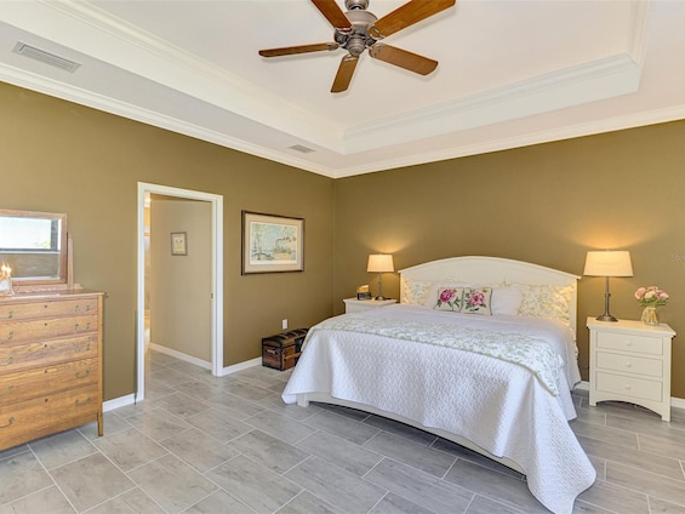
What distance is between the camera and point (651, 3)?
214 centimetres

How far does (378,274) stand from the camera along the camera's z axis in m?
5.41

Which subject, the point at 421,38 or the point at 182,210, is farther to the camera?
the point at 182,210

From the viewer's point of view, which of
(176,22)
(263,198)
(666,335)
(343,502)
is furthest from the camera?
(263,198)

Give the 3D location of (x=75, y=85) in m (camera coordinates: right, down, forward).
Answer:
(-2.16, -1.39, 2.81)

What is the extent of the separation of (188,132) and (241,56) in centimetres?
118

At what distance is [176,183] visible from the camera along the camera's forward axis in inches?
145

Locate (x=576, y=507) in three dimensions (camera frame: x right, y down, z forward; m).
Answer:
(1.30, 1.40, 2.07)

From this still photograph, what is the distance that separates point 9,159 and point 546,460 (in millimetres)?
4155

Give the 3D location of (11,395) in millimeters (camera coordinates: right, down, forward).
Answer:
(-2180, 914, 2271)

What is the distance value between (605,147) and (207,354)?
197 inches

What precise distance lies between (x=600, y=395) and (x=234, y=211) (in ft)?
13.8

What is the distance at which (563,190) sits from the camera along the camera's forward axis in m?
4.06

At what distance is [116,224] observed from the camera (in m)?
3.22

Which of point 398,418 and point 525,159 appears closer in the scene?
point 398,418

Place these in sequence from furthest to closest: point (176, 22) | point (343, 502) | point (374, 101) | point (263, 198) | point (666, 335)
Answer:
point (263, 198)
point (374, 101)
point (666, 335)
point (176, 22)
point (343, 502)

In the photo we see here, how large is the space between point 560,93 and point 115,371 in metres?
4.82

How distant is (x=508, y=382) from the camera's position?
2.30 metres

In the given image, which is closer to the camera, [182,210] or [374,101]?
[374,101]

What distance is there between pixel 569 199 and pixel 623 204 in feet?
1.53

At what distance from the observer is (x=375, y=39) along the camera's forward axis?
2.16 meters

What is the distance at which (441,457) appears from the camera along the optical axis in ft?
8.36

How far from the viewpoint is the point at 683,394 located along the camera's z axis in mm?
3474
